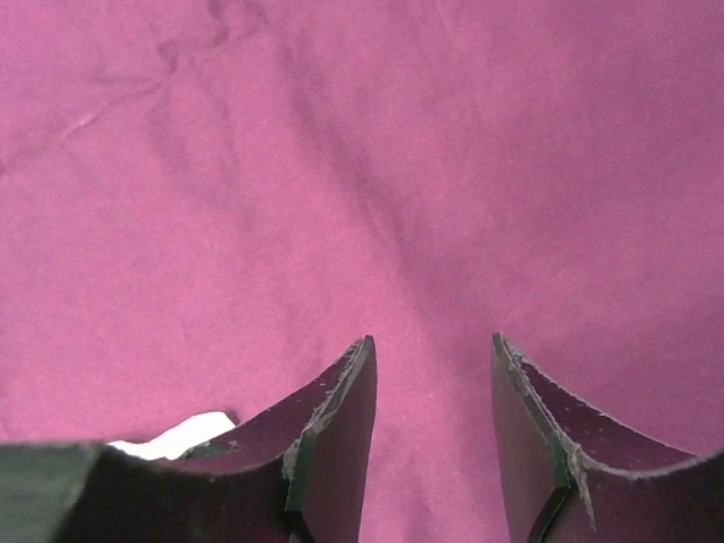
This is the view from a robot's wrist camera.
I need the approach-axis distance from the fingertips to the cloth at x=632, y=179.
6.3 cm.
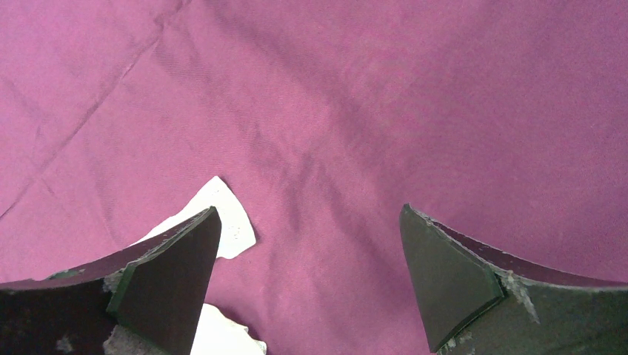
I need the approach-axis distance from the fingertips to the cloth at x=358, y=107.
9.4 cm.
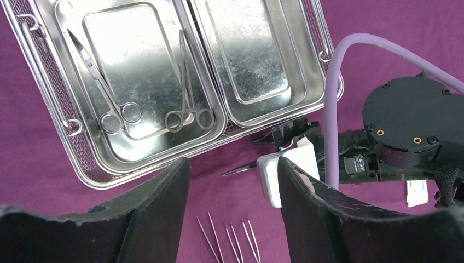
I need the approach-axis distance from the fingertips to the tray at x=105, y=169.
5.2 cm.
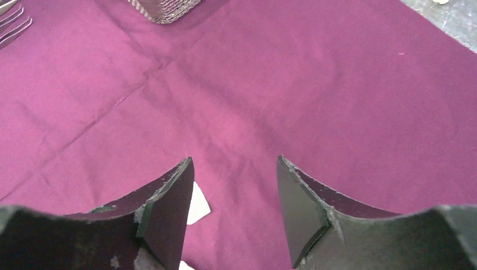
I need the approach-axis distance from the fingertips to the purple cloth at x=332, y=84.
16.0 cm.
